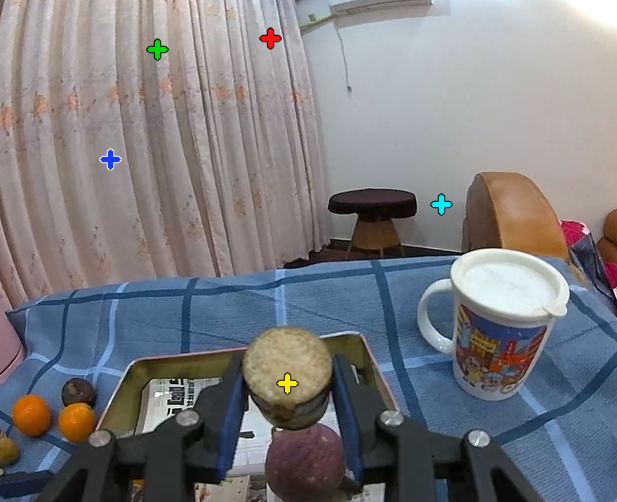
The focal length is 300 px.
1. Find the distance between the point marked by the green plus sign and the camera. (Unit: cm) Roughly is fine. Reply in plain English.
The camera is 104 cm from the point marked by the green plus sign.
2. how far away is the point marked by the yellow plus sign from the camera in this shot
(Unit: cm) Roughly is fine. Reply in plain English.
10 cm.
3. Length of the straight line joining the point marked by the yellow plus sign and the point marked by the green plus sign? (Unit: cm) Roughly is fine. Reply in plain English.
Approximately 155 cm.
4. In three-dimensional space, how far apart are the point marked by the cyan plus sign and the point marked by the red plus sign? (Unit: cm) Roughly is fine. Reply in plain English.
About 184 cm.
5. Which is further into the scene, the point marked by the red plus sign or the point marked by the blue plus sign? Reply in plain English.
The point marked by the red plus sign, it's more distant.
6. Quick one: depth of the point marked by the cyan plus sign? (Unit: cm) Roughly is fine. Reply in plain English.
223 cm.
